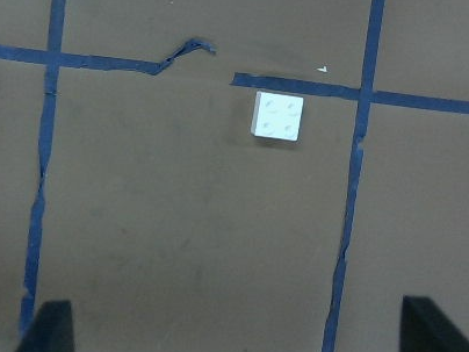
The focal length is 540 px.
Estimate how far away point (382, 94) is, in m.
0.42
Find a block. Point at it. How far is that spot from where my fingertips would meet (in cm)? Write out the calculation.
Where the fingertips would meet: pixel (233, 311), depth ≈ 16.0 cm
Block: pixel (278, 112), depth ≈ 39.4 cm
Forward = object depth − fingertip depth = 39.4 − 16.0 = 23.4 cm
Right of the fingertips ≈ 5.0 cm
Down from the fingertips ≈ -6.2 cm
Total distance = √(forward² + right² + down²) = √(23.4² + 5.0² + (-6.2)²) = 24.7 cm
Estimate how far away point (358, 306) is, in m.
0.43
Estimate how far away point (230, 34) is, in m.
0.41
